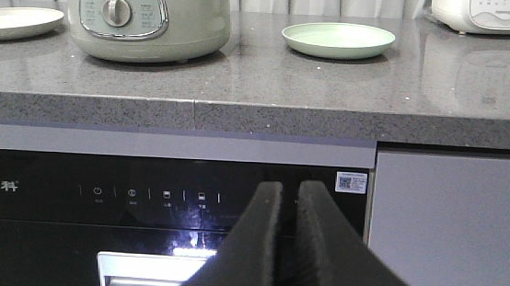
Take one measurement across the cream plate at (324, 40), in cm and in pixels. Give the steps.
Physical size ≈ 18.1 cm
Opposite edges: (286, 40), (393, 40)
Size in pixels = 393 - 286 = 107 px
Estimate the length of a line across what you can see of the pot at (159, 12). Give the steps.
Physical size ≈ 22.3 cm
Opposite edges: (68, 9), (229, 15)
Size in pixels = √((229 - 68)² + (15 - 9)²) = 161 px
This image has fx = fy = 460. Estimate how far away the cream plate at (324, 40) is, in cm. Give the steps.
Distance = focal length × physical size / size in pixels = 460 × 18.1 / 107 = 77.8 cm
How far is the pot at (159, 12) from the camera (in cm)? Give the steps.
Distance = focal length × physical size / size in pixels = 460 × 22.3 / 161 = 63.7 cm
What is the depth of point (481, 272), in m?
0.61
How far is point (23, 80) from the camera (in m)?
0.60
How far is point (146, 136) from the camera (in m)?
0.56
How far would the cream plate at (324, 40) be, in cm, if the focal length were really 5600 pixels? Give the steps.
Distance = focal length × physical size / size in pixels = 5600 × 18.1 / 107 = 947.3 cm
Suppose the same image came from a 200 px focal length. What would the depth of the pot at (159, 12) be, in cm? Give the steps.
Distance = focal length × physical size / size in pixels = 200 × 22.3 / 161 = 27.7 cm
